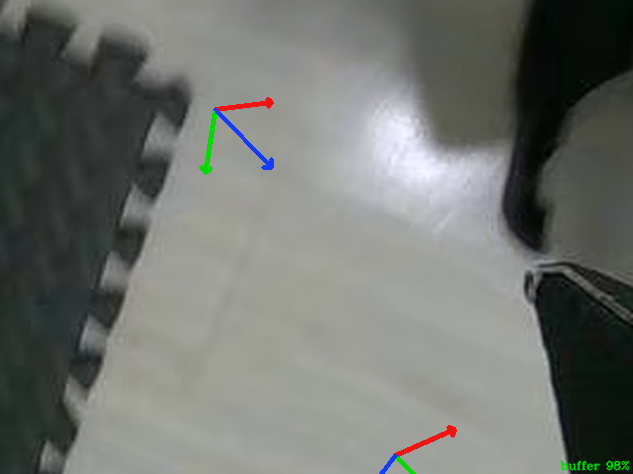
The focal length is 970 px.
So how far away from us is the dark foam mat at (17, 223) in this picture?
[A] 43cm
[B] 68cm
[B] 68cm
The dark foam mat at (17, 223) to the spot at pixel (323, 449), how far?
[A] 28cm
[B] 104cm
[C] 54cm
[A] 28cm
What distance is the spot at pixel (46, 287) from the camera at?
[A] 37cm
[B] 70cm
[B] 70cm
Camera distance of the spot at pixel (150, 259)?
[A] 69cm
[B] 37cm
[A] 69cm
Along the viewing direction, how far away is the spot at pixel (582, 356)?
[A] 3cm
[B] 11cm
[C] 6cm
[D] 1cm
[B] 11cm
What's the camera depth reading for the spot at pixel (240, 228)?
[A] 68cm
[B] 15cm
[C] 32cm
[A] 68cm
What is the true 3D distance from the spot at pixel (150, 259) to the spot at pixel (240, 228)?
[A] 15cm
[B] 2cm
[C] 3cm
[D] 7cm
[D] 7cm
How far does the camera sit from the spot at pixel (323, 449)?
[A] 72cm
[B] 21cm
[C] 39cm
[A] 72cm
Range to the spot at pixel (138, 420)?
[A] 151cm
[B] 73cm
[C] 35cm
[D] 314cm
[B] 73cm
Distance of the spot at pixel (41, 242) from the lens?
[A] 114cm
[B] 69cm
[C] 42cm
[B] 69cm
